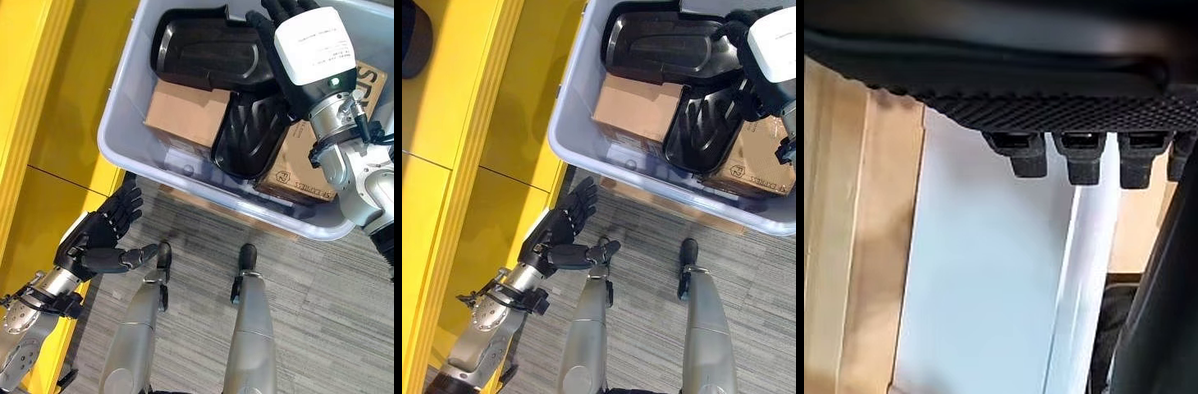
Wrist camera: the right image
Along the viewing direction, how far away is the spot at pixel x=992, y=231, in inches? 15.9 inches
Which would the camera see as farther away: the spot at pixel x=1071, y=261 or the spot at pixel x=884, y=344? the spot at pixel x=884, y=344
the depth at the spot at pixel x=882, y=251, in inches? 20.6 inches
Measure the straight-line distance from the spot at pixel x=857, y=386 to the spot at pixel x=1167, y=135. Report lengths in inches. 20.1 inches
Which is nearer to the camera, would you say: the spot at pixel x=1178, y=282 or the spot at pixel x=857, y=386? the spot at pixel x=1178, y=282
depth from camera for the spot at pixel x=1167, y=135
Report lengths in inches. 4.8 inches
